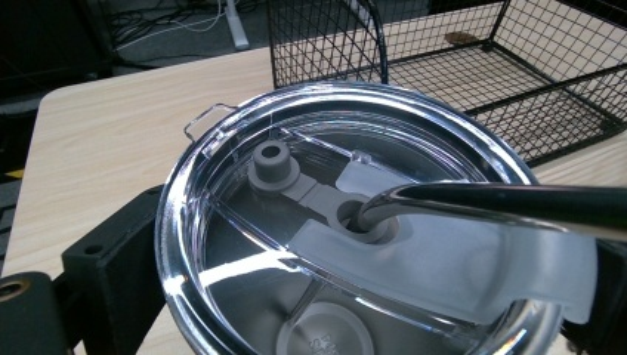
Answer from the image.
> Can you tell me whether the basket near <457, 67> or the point at <133, 269> is closer to the camera?
[A] the point at <133, 269>
[B] the basket near <457, 67>
A
> Can you tell me whether the point at <482, 49> or the point at <74, 200> is closer to the camera?
[A] the point at <74, 200>
[B] the point at <482, 49>
A
> Can you tell me whether the point at <407, 65> or the point at <45, 200> is closer to the camera?
[A] the point at <407, 65>
[B] the point at <45, 200>
B
> Can you tell me whether the point at <525, 51> or the point at <42, 53> is closer to the camera?
[A] the point at <42, 53>
[B] the point at <525, 51>
B
